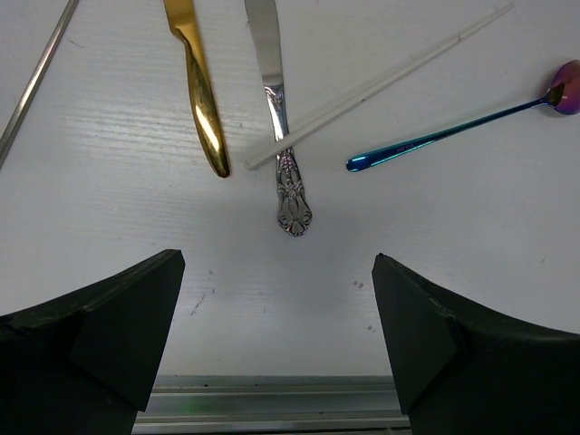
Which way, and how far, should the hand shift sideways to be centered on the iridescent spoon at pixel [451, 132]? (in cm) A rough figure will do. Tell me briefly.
About 13 cm right, I think.

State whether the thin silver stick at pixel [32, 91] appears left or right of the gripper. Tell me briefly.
From what I can see, left.

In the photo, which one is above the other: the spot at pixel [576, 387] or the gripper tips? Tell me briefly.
In the photo, the gripper tips are above the spot at pixel [576, 387].

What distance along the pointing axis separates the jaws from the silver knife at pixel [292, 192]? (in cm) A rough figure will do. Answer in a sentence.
It's 10 cm.

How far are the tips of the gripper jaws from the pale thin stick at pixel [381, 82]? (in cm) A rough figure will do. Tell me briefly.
About 18 cm from the pale thin stick at pixel [381, 82].

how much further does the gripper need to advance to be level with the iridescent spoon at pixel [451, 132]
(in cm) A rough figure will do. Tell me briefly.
15 cm or so.

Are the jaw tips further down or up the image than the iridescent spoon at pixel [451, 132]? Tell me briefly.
In the image, the jaw tips appear further down.

